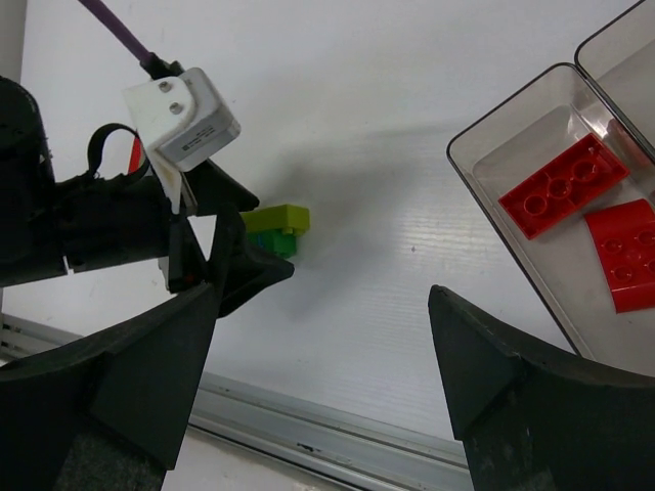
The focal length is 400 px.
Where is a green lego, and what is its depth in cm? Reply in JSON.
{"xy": [278, 242], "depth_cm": 34.1}
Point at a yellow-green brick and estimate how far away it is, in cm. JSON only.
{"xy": [290, 219], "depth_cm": 33.1}
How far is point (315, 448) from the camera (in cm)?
35.0
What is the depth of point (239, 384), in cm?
39.0
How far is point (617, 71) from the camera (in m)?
0.246
